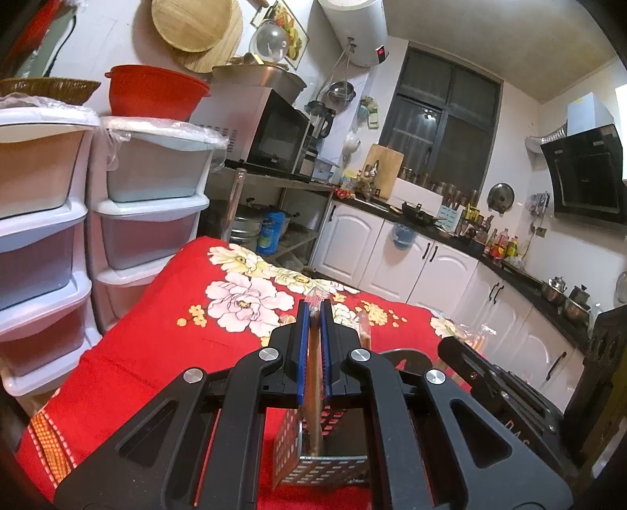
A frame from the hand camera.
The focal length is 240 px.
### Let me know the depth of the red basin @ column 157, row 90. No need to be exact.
roughly 1 foot

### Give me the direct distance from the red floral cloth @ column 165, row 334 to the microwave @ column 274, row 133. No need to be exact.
roughly 2 feet

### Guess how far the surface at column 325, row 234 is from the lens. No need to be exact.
roughly 6 feet

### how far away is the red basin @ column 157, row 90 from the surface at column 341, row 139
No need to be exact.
roughly 6 feet

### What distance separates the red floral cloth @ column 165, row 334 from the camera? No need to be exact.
roughly 1 foot

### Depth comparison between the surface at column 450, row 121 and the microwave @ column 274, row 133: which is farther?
the surface at column 450, row 121

